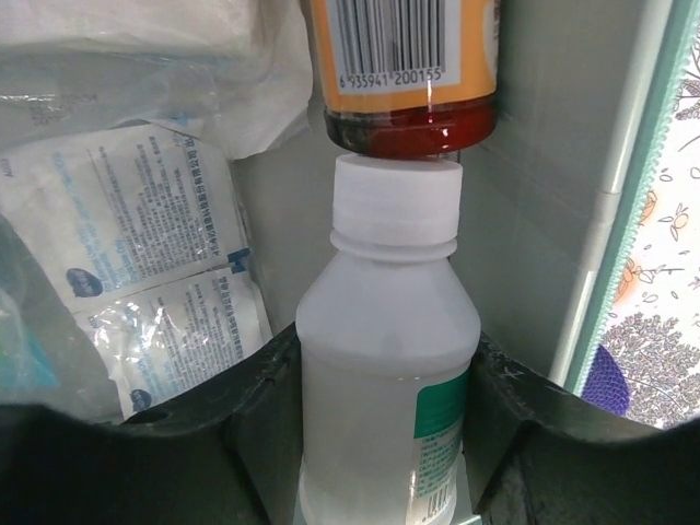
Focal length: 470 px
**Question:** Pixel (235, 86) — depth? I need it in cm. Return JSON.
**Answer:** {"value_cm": 12.5}

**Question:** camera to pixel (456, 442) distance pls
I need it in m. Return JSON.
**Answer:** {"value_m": 0.116}

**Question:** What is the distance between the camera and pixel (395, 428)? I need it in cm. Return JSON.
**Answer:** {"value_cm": 10.4}

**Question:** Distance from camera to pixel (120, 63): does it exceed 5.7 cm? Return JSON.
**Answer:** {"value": true}

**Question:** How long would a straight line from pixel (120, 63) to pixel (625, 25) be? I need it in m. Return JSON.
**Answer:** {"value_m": 0.109}

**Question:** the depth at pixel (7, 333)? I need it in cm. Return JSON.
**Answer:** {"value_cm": 12.3}

